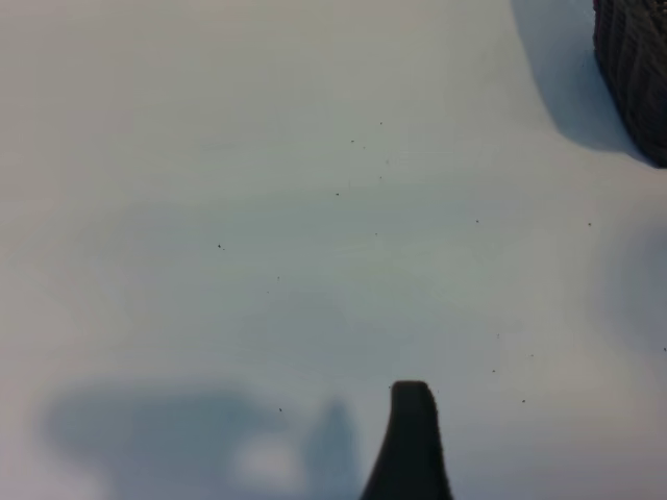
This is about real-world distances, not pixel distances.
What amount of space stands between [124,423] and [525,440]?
0.23 m

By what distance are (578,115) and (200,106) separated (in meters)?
0.30

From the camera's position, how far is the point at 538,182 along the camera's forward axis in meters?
0.40

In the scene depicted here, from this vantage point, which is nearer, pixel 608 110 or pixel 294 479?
pixel 294 479

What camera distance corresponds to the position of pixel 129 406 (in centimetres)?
31.2

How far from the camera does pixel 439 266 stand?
14.31 inches

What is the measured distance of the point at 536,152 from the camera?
0.41 m

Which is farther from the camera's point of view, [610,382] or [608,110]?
[608,110]

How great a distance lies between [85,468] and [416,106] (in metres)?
0.34

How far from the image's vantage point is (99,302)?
0.34 meters

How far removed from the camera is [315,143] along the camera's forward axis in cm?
41.4

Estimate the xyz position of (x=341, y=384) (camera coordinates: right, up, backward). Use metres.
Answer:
(0.001, -0.089, -0.322)

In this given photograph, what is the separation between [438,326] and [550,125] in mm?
200

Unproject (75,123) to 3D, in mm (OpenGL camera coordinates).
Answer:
(-203, 87, -417)

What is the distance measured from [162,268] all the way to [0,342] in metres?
0.10

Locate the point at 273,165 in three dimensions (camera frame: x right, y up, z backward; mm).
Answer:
(-50, 53, -402)

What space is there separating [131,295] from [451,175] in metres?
0.24

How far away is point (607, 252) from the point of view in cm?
37.2

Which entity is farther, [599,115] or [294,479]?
[599,115]

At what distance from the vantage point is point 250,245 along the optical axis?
367 millimetres

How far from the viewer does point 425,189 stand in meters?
0.40
